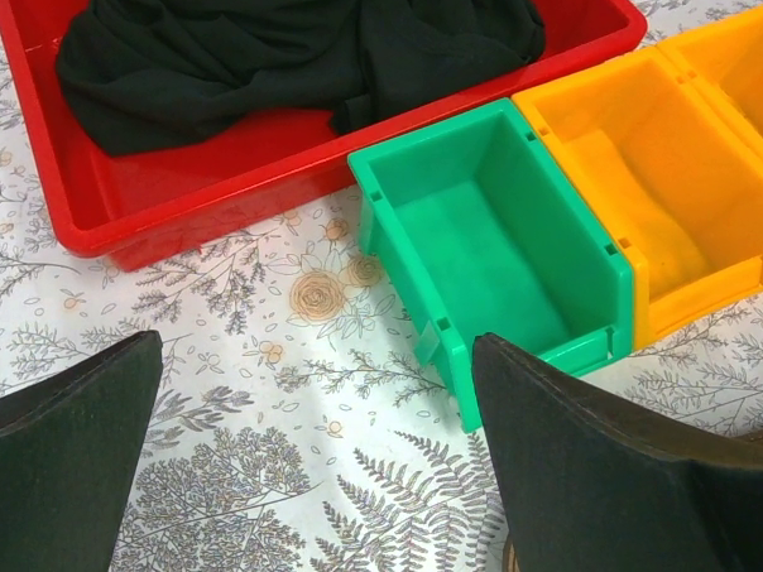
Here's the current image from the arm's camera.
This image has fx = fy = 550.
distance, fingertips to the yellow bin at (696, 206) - 36.5 cm
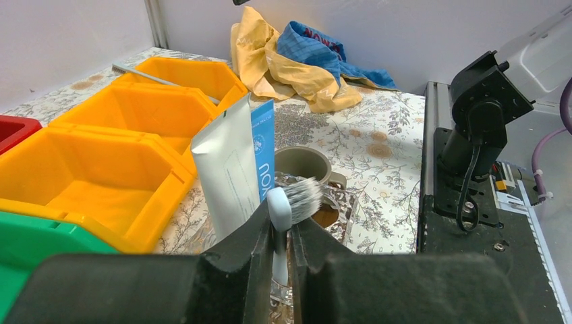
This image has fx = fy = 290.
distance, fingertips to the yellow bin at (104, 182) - 32.4 cm
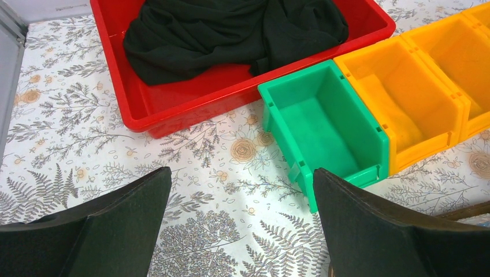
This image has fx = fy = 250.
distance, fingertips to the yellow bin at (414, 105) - 36.7 cm
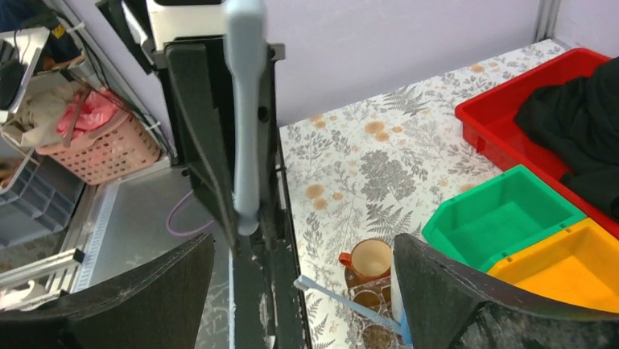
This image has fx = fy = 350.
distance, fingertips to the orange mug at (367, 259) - 38.5 cm
